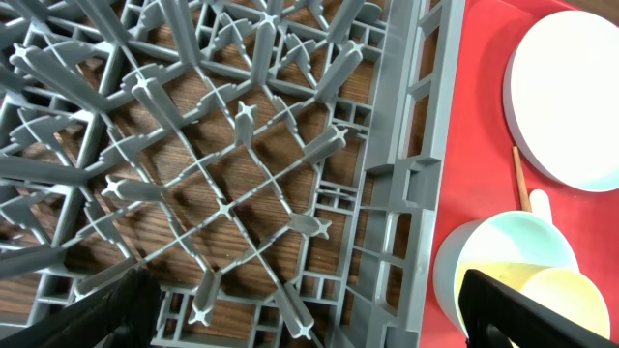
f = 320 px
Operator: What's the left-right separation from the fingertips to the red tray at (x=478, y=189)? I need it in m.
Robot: right by 0.159 metres
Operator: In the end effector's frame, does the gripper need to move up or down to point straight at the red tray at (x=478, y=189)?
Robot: down
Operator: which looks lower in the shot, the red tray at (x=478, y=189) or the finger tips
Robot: the finger tips
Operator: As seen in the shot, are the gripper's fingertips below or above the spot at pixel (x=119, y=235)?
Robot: below
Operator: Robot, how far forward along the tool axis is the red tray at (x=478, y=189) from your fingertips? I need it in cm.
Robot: 18.9 centimetres
